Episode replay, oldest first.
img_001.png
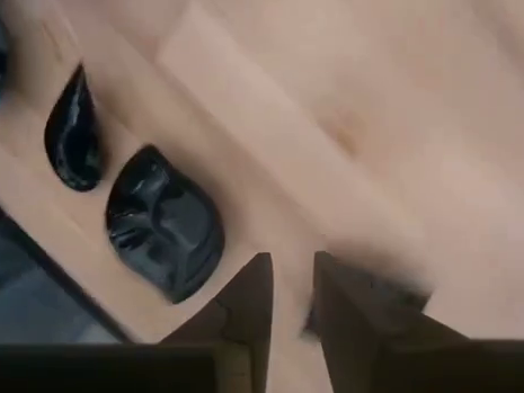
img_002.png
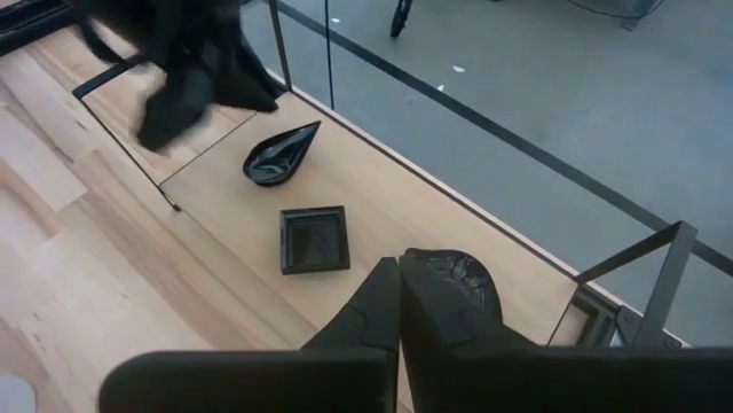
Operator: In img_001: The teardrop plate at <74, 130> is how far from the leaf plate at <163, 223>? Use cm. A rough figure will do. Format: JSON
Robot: {"value_cm": 9}
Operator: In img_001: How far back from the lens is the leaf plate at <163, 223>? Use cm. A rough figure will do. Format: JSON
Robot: {"value_cm": 23}
